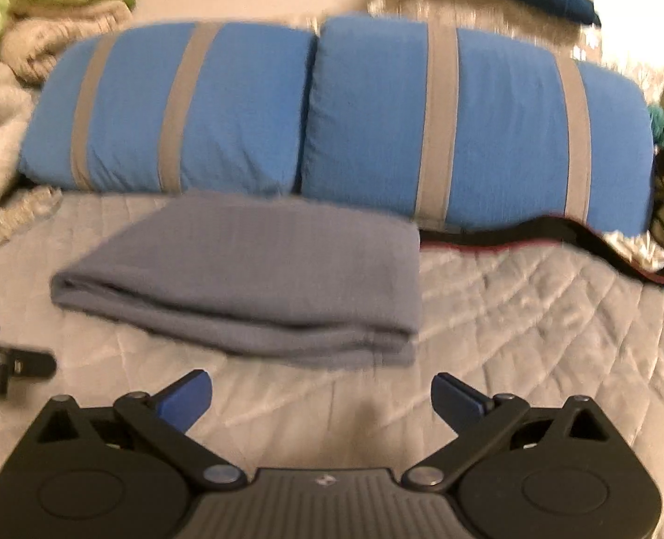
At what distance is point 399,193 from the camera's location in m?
0.457

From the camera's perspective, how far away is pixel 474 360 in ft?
0.739

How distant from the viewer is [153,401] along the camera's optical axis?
88mm

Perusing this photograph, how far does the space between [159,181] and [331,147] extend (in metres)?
0.283

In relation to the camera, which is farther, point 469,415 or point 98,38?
point 98,38

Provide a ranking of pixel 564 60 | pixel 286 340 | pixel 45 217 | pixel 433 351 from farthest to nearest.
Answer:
pixel 45 217, pixel 564 60, pixel 433 351, pixel 286 340

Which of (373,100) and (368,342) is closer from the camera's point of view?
(368,342)

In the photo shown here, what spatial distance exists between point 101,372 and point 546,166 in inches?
21.43

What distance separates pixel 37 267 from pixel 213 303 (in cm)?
28.1

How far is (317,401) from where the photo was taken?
0.186m

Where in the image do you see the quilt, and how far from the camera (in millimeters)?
(535, 330), 259 millimeters

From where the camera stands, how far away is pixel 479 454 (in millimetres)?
60

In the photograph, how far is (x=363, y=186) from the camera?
0.466 meters

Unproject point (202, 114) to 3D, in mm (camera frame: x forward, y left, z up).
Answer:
(463, 192, 237)

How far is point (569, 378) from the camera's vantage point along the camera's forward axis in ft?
0.662

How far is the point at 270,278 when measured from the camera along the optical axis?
0.237 m

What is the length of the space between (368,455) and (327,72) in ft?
1.575

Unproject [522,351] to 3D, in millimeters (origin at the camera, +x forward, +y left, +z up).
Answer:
(235, -148, -61)
